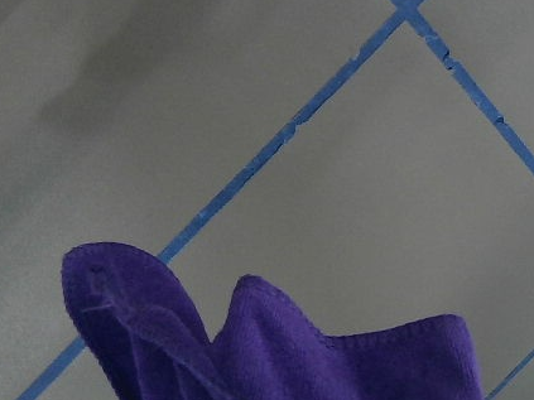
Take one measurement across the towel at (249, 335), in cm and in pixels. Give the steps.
True span ≈ 14.7 cm
Endpoints: (82, 335), (468, 335)
Span in pixels = 468 − 82 = 386 px
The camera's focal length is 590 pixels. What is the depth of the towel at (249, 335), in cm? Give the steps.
Distance = focal length × true span ÷ span in pixels = 590 × 14.7 ÷ 386 = 22.5 cm
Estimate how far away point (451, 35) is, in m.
0.402
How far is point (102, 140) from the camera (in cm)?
33.1
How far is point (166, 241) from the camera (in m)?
0.375
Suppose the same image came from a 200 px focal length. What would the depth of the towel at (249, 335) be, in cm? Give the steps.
Distance = focal length × true span ÷ span in pixels = 200 × 14.7 ÷ 386 = 7.6 cm
